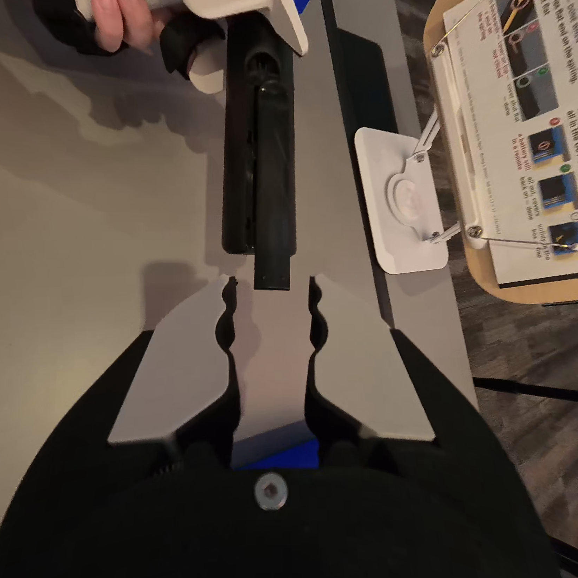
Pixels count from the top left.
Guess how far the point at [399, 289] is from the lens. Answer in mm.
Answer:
Roughly 430 mm
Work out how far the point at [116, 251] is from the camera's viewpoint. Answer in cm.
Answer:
Roughly 25.3 cm
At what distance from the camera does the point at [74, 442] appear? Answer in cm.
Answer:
Roughly 5.8 cm
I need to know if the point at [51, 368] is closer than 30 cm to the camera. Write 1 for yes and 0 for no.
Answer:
1
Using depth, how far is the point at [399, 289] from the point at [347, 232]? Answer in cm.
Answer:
Roughly 12.0 cm
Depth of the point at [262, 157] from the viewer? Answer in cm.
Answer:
Roughly 16.2 cm
